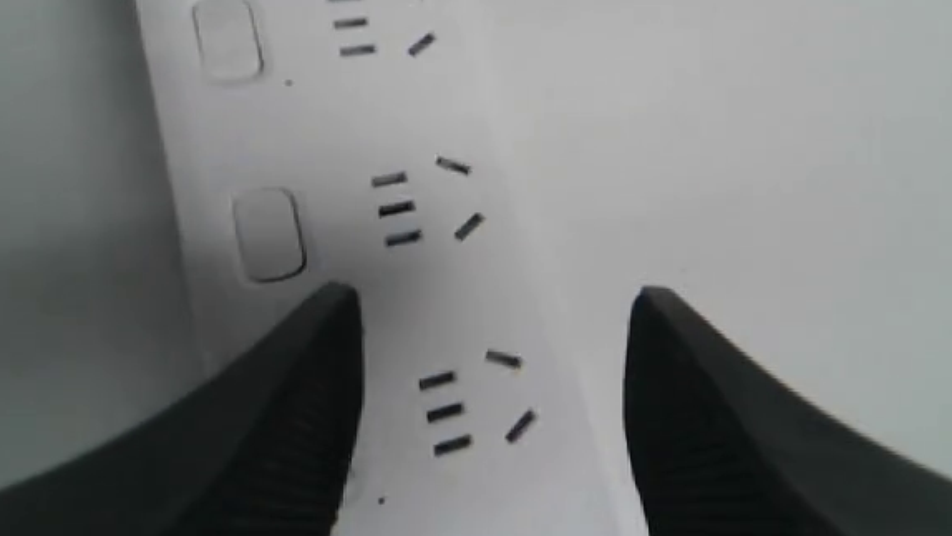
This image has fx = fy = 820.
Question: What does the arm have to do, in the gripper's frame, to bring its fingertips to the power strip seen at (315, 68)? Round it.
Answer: left 4 centimeters / up 3 centimeters / forward 7 centimeters

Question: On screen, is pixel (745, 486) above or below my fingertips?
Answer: below

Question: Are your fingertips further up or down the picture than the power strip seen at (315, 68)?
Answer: down

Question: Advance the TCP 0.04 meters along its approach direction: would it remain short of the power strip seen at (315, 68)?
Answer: yes

